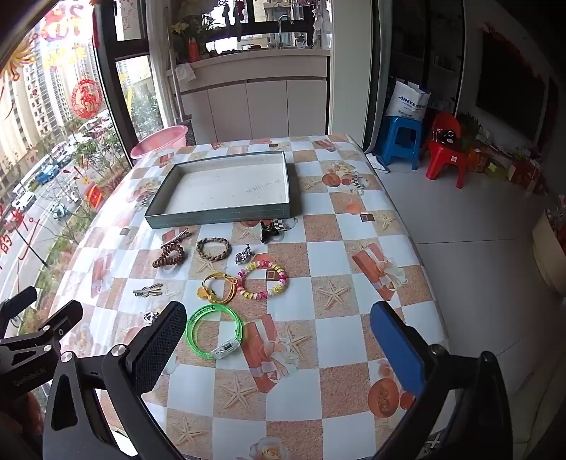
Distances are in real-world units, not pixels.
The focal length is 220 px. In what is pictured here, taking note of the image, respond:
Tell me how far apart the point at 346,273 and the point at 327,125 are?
153.9 centimetres

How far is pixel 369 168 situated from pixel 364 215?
185 millimetres

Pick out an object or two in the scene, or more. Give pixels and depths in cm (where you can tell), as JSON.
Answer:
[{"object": "blue stool", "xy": [402, 140], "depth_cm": 147.7}, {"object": "red chair", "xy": [448, 149], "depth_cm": 120.1}, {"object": "green bangle", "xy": [191, 327]}]

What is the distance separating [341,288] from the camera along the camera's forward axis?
298 mm

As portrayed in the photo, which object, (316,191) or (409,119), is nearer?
(316,191)

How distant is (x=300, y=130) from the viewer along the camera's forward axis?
5.034 ft

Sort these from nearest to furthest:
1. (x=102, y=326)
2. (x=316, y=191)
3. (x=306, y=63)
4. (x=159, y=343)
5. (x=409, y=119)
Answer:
1. (x=159, y=343)
2. (x=102, y=326)
3. (x=316, y=191)
4. (x=306, y=63)
5. (x=409, y=119)

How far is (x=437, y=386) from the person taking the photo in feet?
0.141

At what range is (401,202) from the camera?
128.1 centimetres

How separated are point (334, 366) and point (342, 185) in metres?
0.363

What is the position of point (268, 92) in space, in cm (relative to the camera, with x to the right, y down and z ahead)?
(-6.4, -106.7, 129.2)

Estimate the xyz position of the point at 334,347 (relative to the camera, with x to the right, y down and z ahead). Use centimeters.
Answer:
(7.2, 13.2, 24.3)

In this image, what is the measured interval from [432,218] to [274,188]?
1.264 meters

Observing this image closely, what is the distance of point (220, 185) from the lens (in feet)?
1.556

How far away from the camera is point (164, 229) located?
0.399 metres

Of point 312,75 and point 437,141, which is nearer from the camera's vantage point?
point 312,75

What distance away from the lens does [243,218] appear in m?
0.391

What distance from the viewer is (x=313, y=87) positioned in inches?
49.19
